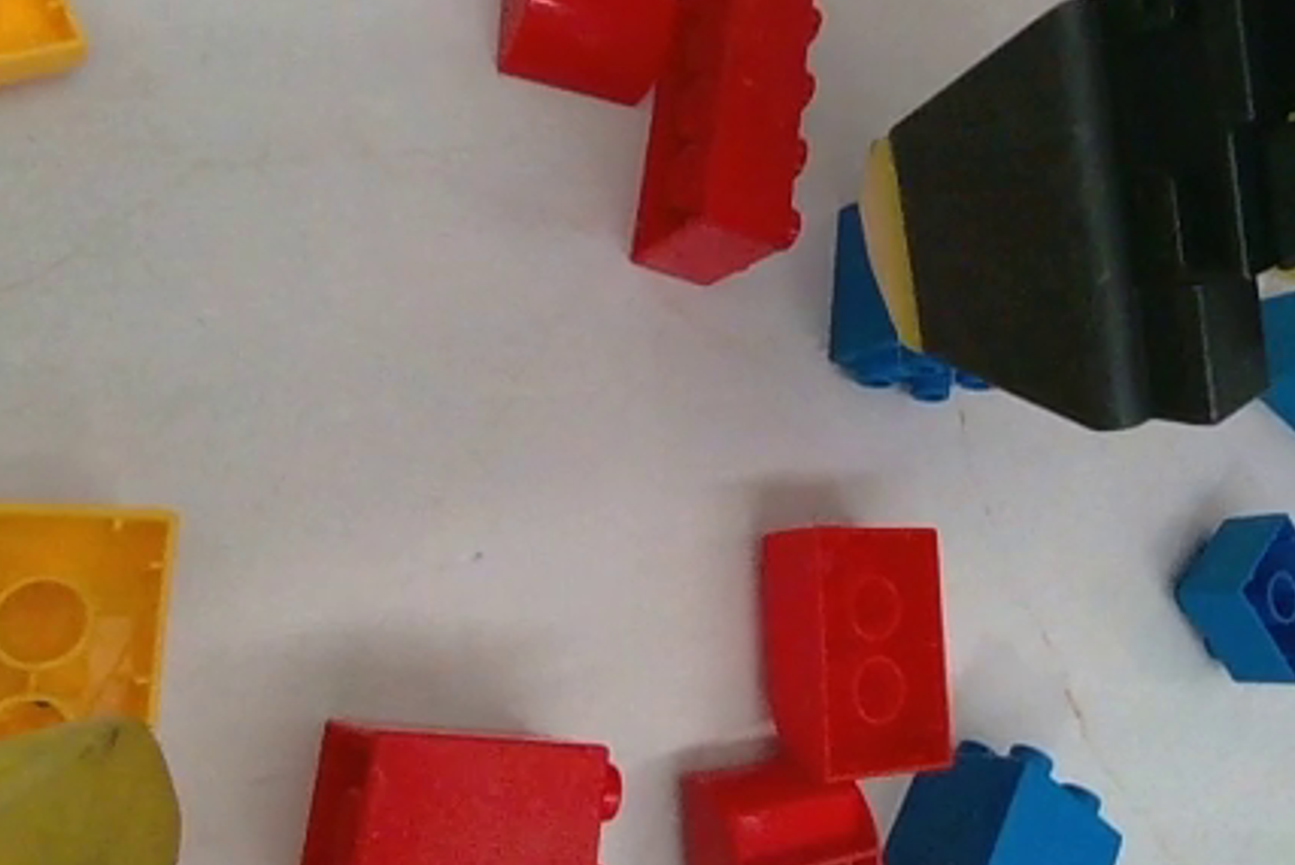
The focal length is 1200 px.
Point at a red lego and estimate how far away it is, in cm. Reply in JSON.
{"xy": [450, 842], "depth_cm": 17.6}
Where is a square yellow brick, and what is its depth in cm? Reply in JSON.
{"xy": [37, 605], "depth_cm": 16.4}
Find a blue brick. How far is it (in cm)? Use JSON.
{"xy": [1002, 851], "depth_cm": 23.0}
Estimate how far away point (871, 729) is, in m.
0.231
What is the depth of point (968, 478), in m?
0.287
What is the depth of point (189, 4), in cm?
21.3
